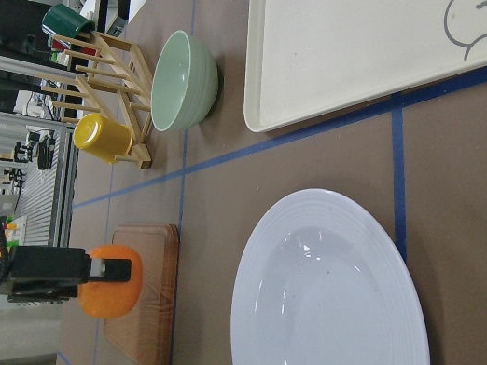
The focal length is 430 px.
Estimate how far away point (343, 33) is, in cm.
38.3
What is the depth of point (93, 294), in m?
0.436
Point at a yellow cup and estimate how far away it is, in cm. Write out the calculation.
Location: (100, 136)
Opposite edges: (77, 124), (128, 150)
Size in pixels = sqrt((128 - 77)**2 + (150 - 124)**2) = 57 px
Real size ~ 9.4 cm
Depth = focal length * real size / size in pixels = 430 * 9.4 / 57 = 70.9 cm
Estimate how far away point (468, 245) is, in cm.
26.7
